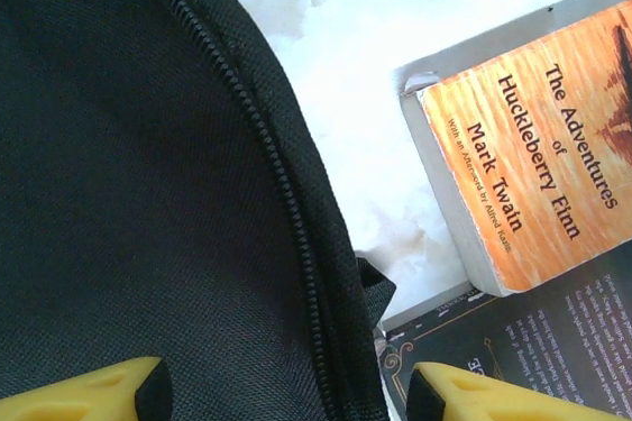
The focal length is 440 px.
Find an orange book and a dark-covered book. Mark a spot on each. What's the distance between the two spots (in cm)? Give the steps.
Orange book: at (541, 130), depth ≈ 21.0 cm
Dark-covered book: at (570, 340), depth ≈ 22.8 cm
Offset in the image plane ≈ 10.9 cm
Depth offset = 22.8 - 21.0 = 1.8 cm
Distance = √(offset in the image plane² + depth offset²) = √(10.9² + 1.8²) = 11.0 cm
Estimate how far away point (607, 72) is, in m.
0.214
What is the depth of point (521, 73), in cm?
20.9
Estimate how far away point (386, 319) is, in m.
0.228
